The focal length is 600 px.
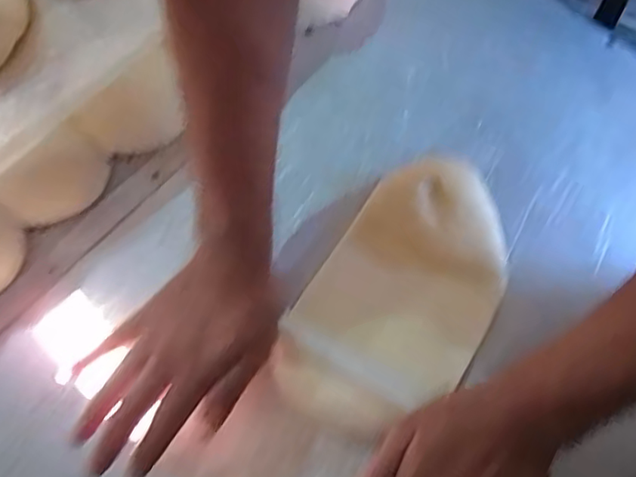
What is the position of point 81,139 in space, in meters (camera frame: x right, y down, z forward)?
(-0.189, -0.079, 0.482)

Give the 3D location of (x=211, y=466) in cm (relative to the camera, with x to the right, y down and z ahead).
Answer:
(-7.8, 16.7, 44.2)

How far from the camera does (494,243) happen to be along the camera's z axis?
43.4cm

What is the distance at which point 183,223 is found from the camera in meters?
0.498

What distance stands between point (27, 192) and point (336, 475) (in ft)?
1.049

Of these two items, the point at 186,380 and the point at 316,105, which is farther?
the point at 316,105

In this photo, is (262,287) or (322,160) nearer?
(262,287)

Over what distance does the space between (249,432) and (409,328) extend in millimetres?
139

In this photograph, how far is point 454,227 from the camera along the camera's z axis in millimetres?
433

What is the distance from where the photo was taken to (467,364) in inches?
17.00

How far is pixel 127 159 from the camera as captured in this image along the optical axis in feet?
1.680

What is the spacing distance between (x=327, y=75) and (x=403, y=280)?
0.193 m

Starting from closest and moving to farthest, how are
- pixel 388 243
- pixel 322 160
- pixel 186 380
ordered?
pixel 186 380, pixel 388 243, pixel 322 160

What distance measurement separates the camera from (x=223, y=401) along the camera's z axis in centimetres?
39.0

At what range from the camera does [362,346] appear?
43.4 cm

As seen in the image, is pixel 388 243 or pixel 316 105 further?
pixel 316 105

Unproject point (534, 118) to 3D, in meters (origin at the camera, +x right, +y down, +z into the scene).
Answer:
(0.174, -0.097, 0.485)

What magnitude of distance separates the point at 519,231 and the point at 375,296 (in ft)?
0.401

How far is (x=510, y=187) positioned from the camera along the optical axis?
0.469 meters

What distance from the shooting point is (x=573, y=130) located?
47.5cm

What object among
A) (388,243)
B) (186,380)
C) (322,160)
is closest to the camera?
(186,380)

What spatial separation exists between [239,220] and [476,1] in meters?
0.299

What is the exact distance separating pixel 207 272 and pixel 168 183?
0.452 ft
